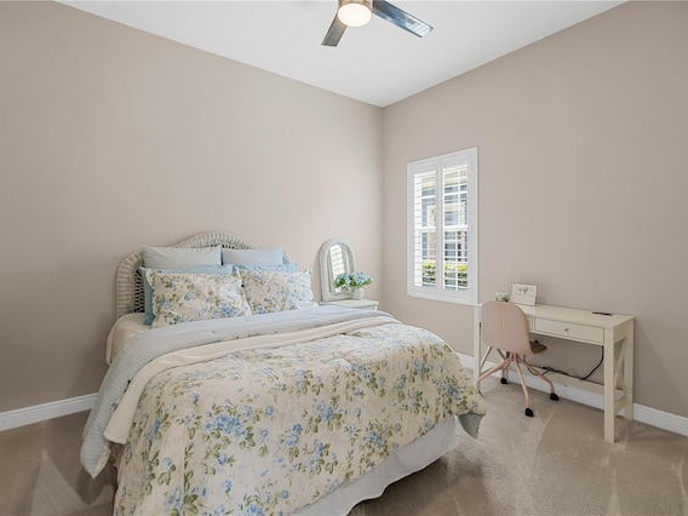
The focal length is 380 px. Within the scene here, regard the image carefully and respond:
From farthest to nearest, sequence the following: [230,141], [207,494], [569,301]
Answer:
[230,141] > [569,301] > [207,494]

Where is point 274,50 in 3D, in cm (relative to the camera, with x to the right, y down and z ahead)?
(-60, -180, 331)

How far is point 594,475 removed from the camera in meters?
1.95

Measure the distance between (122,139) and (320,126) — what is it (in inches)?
74.5

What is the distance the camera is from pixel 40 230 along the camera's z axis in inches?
106

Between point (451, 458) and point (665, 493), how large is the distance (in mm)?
1027

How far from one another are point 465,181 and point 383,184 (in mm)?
1206

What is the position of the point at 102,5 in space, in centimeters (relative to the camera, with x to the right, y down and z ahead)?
(-172, -180, 278)

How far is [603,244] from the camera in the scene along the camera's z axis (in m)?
2.71

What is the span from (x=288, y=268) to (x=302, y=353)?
1648 millimetres

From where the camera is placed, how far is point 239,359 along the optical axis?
1751mm

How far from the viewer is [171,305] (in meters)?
2.45

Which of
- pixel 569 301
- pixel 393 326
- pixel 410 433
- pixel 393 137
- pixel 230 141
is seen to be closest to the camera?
pixel 410 433

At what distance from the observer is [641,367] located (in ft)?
8.32

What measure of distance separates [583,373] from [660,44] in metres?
2.36

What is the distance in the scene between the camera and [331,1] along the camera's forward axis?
2623mm

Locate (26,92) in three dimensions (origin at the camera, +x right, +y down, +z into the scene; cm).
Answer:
(-215, -112, 266)

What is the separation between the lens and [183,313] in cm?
244

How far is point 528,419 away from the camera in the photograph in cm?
260

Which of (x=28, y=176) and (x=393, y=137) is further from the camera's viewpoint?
(x=393, y=137)

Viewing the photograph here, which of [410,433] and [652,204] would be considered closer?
[410,433]

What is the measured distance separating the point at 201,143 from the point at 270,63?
3.32 ft
